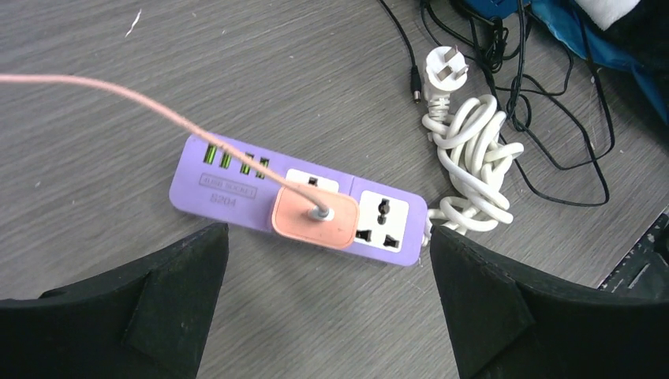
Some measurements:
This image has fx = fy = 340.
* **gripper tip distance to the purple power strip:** 84 mm
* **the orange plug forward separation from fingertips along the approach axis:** 9 mm
